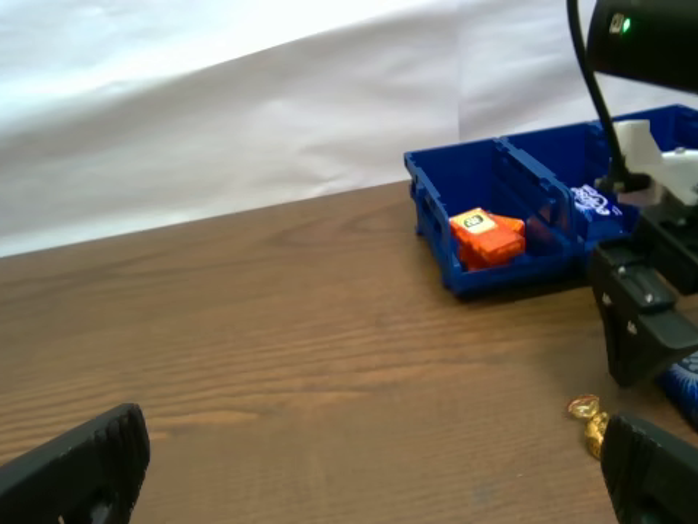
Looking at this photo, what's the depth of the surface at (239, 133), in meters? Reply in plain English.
Somewhere near 0.577 metres.

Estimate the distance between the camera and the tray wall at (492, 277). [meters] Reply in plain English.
Roughly 0.373 metres from the viewpoint.

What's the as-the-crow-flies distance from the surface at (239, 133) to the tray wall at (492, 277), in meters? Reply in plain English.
Roughly 0.362 metres.

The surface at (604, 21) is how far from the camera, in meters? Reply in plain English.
That's 0.198 metres.

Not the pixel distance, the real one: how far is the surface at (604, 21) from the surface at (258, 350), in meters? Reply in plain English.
0.315 metres

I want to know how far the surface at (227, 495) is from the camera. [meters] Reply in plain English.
Approximately 0.278 metres.

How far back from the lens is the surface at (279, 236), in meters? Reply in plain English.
Approximately 0.549 metres.

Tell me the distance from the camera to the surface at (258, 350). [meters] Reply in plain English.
0.385 metres or so.

